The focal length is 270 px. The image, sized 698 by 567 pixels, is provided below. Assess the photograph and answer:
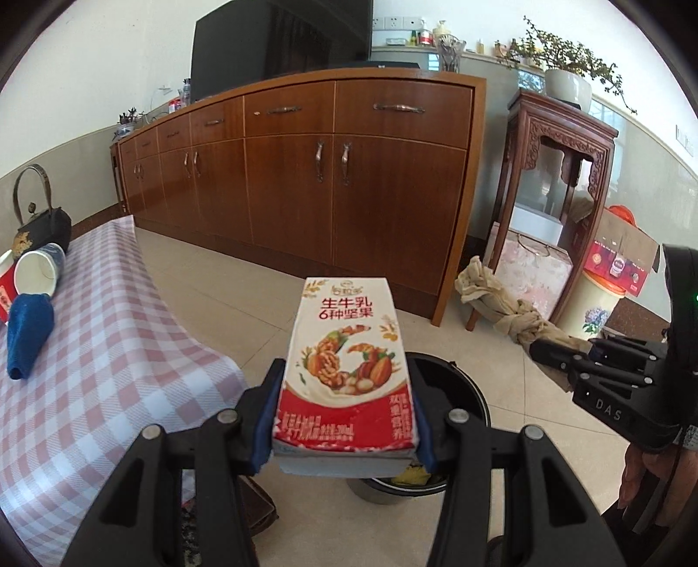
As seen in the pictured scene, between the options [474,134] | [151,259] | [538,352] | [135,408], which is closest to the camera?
[135,408]

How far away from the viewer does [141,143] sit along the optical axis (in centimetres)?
110.5

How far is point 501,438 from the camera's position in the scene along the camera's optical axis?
0.211 feet

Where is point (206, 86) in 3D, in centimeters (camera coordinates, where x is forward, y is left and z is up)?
(100.7, 76.2, 119.8)

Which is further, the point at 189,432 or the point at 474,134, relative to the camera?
the point at 474,134

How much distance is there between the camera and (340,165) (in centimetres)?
72.3

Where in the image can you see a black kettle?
(39, 223)

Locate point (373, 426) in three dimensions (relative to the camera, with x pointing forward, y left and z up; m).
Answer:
(0.079, -0.010, -0.042)

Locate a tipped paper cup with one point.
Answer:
[37, 275]

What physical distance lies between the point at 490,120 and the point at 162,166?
1614mm

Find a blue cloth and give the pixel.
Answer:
(29, 332)

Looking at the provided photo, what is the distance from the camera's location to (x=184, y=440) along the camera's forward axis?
0.211 feet

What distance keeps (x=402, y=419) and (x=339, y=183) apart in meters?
0.778

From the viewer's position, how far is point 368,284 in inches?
6.00

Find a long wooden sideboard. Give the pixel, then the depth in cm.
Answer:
(306, 175), 78.8 cm

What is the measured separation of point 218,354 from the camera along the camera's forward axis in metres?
0.156

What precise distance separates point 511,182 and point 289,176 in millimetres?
685

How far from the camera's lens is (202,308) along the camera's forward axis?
0.886 meters

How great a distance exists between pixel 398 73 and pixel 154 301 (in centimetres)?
72.5

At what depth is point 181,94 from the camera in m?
1.136

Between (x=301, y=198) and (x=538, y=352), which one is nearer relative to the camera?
(x=538, y=352)

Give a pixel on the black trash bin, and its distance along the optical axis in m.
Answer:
(458, 388), 0.394 m

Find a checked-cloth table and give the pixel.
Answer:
[100,362]
